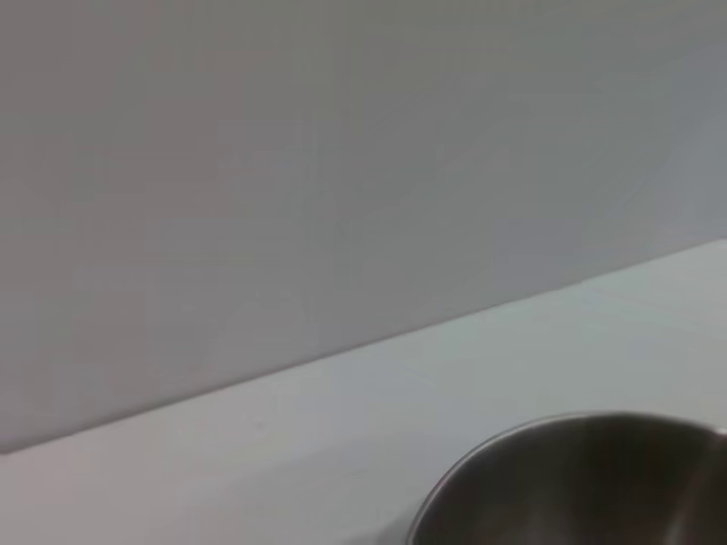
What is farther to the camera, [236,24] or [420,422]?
[420,422]

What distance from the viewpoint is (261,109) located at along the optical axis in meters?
0.36

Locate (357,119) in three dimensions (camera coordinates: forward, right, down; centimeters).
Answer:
(38.0, 0.1, -8.6)

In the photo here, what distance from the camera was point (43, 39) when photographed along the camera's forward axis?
30.4 cm

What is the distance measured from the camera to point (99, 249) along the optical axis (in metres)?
0.35

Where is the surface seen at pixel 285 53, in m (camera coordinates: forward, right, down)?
(0.349, -0.035, -0.112)

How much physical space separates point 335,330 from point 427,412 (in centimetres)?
8.2

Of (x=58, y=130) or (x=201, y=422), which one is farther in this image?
(x=201, y=422)

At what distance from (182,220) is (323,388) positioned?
153mm

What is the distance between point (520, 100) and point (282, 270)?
0.599 feet

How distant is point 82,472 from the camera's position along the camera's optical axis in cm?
39.9

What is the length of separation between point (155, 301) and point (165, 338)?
0.096ft

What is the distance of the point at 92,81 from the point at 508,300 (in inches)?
12.78

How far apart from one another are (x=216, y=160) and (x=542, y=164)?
8.72 inches

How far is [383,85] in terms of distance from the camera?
37.8 centimetres

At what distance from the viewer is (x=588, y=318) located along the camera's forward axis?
50.2 centimetres

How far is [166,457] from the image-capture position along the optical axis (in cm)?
40.8

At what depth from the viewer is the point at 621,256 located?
1.792ft

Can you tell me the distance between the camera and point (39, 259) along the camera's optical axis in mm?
346

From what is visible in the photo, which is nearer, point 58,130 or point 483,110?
point 58,130

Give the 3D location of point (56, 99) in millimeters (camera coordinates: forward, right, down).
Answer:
(316, -136, -80)
